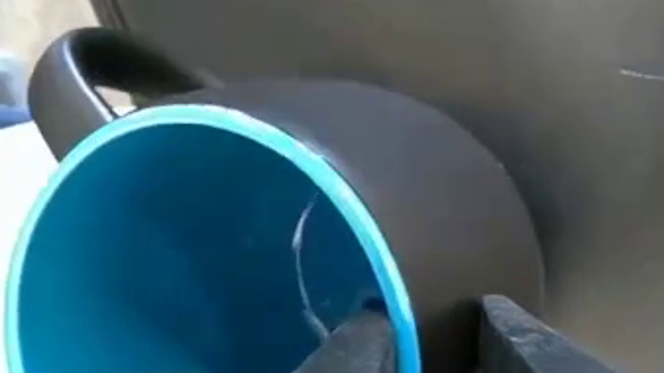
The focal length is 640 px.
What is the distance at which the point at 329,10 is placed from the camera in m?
0.215

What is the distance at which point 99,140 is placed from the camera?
11.6 centimetres

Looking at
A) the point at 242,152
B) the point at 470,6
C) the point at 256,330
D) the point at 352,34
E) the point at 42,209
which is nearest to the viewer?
the point at 42,209

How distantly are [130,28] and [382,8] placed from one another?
0.110 meters

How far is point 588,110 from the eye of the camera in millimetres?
174

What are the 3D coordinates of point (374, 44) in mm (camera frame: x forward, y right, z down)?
(207, 14, -45)

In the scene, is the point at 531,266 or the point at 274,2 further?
the point at 274,2

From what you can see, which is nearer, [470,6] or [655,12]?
[655,12]

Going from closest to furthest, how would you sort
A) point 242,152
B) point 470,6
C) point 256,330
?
point 242,152 → point 256,330 → point 470,6

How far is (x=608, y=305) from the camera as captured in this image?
174 mm

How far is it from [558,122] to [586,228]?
0.031 m

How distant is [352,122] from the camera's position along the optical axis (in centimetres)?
11.1

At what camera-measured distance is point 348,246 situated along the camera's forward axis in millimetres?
175

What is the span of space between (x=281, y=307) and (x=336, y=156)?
87mm

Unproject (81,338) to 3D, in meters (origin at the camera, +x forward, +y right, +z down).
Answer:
(0.133, -0.051, 0.031)

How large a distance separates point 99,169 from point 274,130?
4.2cm

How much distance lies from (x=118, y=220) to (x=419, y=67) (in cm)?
10.5

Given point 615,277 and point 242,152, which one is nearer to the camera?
point 242,152

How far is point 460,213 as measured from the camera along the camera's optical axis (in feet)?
0.359

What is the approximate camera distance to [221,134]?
135mm

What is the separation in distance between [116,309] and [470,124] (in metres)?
0.112

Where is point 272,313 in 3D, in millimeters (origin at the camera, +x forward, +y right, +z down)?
(173, -16, 34)

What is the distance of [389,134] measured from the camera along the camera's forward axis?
114 millimetres
